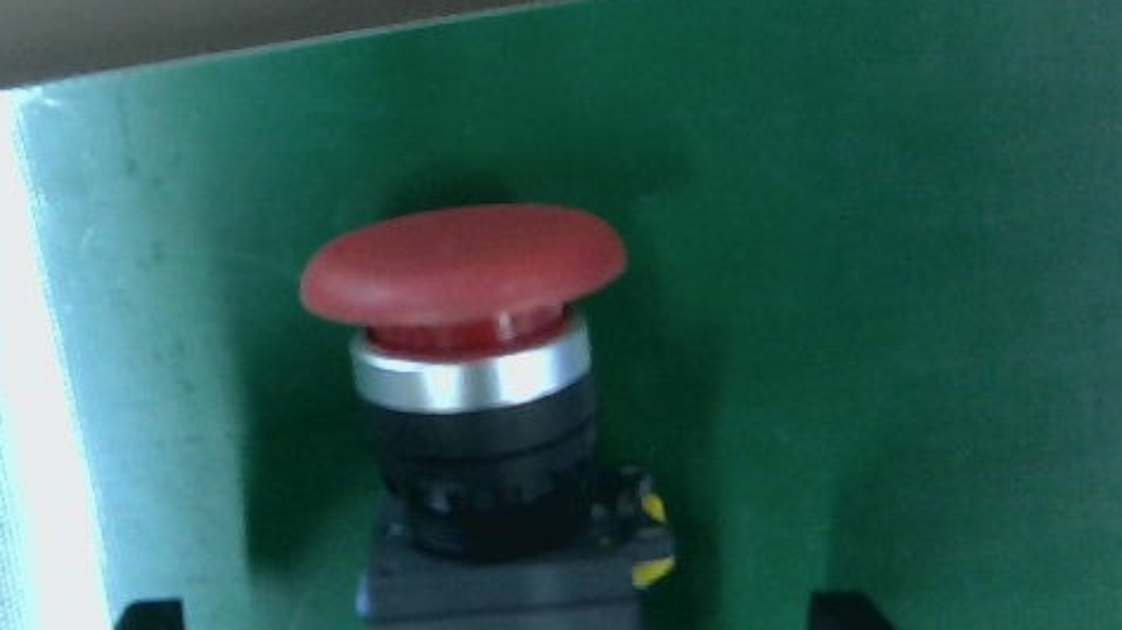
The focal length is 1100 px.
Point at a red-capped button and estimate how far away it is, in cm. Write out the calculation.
Pixel: (448, 280)
Edges: (301, 295), (624, 267)
Size in the image = sqrt((624 - 301)**2 + (295 - 267)**2) = 324 px
Physical size ~ 4.2 cm
Distance = focal length * physical size / size in the image = 1100 * 4.2 / 324 = 14.3 cm
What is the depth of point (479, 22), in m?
0.15
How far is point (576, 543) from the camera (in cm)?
14.0
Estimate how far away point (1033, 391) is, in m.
0.15
